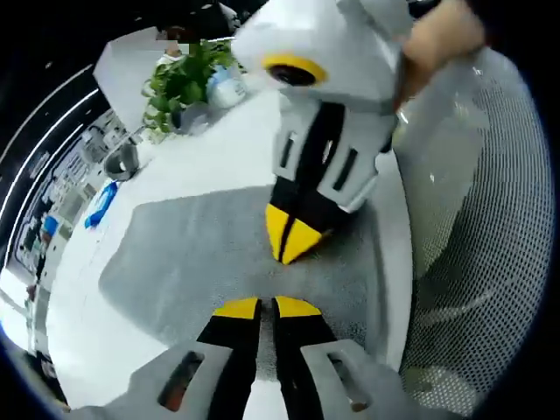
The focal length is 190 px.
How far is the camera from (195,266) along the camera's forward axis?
17.5 centimetres

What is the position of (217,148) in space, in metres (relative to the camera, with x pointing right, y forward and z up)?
(-0.111, 0.347, 0.131)

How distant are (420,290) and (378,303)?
0.041 metres

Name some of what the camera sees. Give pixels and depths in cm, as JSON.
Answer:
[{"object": "towel", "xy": [184, 254], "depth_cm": 19.1}, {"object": "potted plant", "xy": [179, 83], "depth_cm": 41.7}]

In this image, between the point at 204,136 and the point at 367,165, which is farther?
the point at 204,136

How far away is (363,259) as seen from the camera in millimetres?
136

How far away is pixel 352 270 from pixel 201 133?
0.494m

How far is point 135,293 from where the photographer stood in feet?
0.575

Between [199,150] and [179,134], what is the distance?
248mm

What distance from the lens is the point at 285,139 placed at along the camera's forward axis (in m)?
0.124

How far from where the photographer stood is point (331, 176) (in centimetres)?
10.6

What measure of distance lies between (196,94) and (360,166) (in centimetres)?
54.7

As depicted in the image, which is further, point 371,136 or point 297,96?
point 297,96

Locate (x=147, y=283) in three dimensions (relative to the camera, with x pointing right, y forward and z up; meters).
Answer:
(-0.153, 0.176, -0.087)

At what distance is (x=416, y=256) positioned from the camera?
0.398 feet

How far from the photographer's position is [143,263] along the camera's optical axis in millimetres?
200

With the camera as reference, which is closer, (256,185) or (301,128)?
(301,128)

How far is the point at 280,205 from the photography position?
0.447ft
